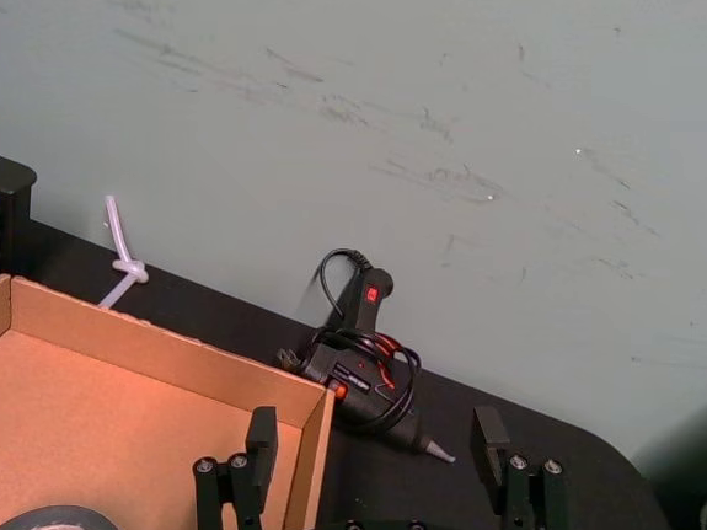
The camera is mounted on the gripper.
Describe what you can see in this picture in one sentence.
Two black gripper fingers are seen over a black table with an open cardboard box, a black glue gun with its cord wrapped around it and a knotted pale tube, next to a scuffed grey wall.
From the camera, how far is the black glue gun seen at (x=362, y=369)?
12.5 inches
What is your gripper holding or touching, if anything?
Nothing between the fingers
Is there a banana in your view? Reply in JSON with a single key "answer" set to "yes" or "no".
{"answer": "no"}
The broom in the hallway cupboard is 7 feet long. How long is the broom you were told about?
The broom is 7 feet long.
